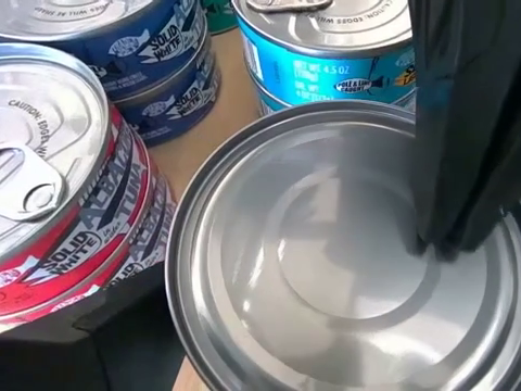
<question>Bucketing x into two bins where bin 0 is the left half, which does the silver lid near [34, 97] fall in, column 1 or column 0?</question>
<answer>Column 0.</answer>
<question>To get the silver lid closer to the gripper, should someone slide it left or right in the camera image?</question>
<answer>Right.</answer>
